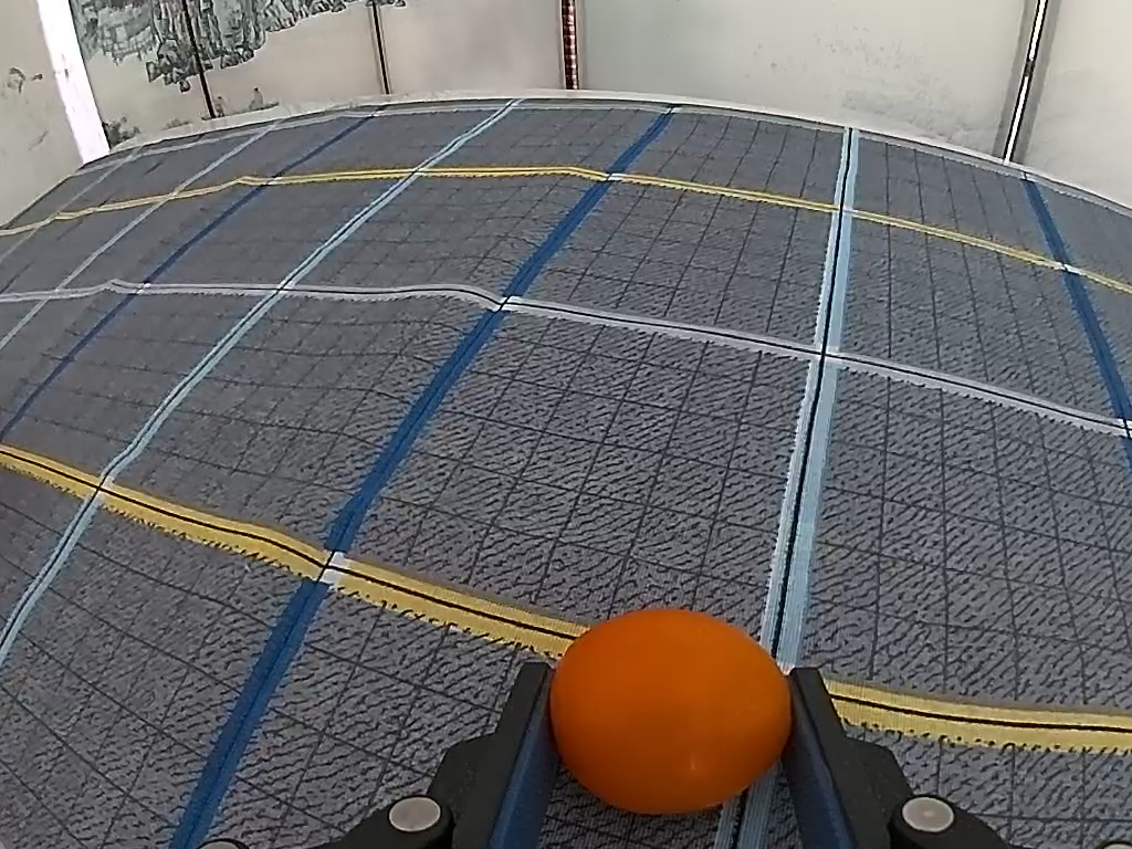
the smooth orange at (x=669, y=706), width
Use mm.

I'd put it at 38 millimetres.

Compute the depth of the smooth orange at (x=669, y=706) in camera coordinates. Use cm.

9.8 centimetres, roughly.

